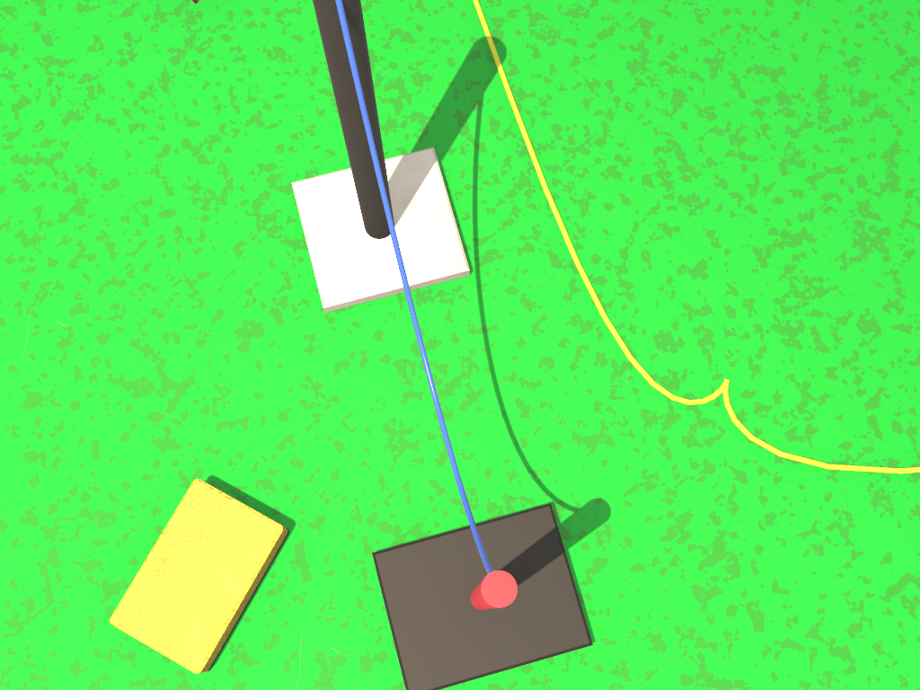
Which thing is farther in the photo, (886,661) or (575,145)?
(575,145)

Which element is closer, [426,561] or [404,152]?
[426,561]

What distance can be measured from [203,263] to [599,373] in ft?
0.996

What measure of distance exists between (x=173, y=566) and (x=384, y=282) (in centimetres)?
24.3

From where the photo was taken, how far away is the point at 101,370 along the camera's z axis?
0.739 m

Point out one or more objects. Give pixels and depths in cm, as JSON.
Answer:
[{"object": "sponge", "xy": [199, 577], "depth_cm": 67.3}]

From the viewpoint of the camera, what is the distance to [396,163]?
2.512 feet

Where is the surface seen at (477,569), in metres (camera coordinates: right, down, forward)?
(0.012, 0.151, 0.690)

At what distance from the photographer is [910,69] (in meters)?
0.805

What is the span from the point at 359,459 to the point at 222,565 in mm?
118

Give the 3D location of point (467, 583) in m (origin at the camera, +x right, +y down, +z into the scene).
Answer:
(0.005, 0.161, 0.688)

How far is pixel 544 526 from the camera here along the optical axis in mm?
698

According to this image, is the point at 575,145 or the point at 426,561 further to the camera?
the point at 575,145

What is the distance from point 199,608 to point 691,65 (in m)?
0.545

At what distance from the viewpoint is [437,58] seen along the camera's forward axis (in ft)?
2.640

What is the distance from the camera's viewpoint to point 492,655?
676 mm

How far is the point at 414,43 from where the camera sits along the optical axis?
80.8 cm

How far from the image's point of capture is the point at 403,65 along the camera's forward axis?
803 millimetres
